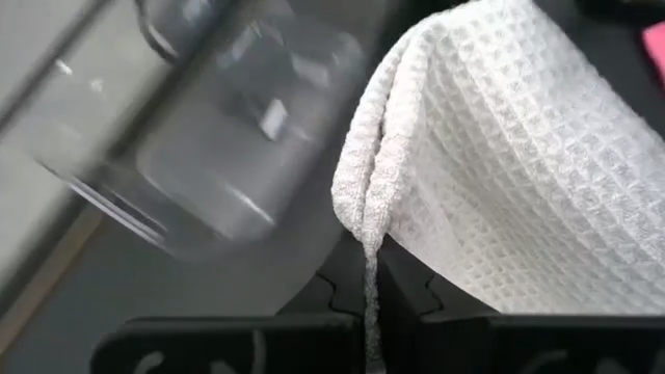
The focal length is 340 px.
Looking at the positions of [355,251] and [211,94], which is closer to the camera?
[355,251]

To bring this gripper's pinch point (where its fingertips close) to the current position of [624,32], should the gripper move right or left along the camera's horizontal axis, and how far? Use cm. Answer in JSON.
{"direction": "right", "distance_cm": 27.4}

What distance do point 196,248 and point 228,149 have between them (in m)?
0.10

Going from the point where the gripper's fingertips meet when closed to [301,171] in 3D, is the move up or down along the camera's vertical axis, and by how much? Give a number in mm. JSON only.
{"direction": "up", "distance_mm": 36}

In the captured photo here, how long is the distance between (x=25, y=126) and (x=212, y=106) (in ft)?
0.62

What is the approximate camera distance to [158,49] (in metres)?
0.34

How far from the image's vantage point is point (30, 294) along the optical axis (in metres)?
0.30

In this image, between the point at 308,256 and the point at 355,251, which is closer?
the point at 355,251

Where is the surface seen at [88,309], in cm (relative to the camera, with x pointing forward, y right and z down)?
(30.1, -22.3, 10.7)

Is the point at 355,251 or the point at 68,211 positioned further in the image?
the point at 68,211

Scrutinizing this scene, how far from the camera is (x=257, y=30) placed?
345 millimetres

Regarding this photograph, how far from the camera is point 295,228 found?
1.003 ft

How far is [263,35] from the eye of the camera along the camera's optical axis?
1.125 feet

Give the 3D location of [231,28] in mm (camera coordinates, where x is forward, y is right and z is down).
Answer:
(346, -108, -167)

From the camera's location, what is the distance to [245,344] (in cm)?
3.5

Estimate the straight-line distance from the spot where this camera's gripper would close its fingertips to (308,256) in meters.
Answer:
0.20

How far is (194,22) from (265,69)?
9.0cm

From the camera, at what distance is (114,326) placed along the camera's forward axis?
0.30 meters

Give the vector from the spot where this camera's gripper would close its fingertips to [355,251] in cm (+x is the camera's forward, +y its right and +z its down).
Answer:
(-2.1, -0.5, -0.3)

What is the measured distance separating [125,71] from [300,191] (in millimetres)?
221

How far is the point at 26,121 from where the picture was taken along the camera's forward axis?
33.5 cm

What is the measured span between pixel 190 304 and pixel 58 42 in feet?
1.01

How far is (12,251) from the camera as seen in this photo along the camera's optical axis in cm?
29.9

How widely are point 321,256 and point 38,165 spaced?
288 mm

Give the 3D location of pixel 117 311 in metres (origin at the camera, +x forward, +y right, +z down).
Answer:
(0.300, -0.196, 0.109)
